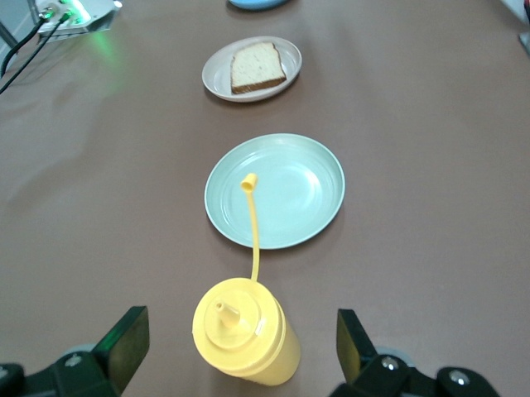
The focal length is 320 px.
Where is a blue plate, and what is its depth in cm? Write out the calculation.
Pixel: (299, 193)
Edge pixels: (205, 191), (344, 191)
Apparent size = 344 - 205 = 139 px
Physical size ≈ 19.8 cm
Distance from the camera = focal length × physical size / apparent size = 320 × 19.8 / 139 = 45.6 cm
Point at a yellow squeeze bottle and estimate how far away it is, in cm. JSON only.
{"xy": [245, 338], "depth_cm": 20.2}
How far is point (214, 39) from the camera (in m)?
0.764
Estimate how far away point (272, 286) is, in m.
0.395
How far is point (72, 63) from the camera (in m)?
0.816
